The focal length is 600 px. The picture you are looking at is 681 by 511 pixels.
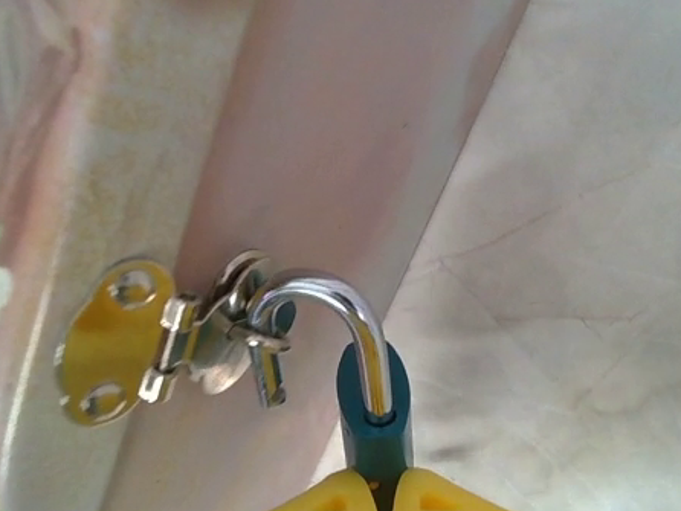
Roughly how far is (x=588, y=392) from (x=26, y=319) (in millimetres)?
98

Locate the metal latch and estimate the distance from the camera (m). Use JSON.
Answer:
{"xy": [208, 340], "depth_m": 0.079}

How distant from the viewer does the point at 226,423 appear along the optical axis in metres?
0.103

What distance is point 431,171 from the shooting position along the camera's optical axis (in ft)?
0.389

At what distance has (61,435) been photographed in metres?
0.073

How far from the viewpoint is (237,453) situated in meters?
0.112

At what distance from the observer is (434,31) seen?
0.300 ft

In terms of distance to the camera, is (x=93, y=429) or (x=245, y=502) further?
(x=245, y=502)

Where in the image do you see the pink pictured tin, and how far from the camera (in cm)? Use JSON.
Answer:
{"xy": [309, 95], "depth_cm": 7.6}

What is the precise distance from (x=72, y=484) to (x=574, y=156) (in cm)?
10.2

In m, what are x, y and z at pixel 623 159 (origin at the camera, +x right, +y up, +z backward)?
(0.054, 0.018, -0.111)

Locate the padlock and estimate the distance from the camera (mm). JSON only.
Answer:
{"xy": [371, 435], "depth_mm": 84}

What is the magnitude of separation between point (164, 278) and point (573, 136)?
8.5cm

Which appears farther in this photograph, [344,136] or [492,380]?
[492,380]

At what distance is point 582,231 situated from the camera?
11.5 cm

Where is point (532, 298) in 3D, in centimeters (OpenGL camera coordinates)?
(3.9, -0.9, -12.1)

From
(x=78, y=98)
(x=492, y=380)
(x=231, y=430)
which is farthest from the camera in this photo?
(x=492, y=380)

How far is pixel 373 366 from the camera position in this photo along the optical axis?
0.271ft

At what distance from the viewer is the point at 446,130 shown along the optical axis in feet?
0.377
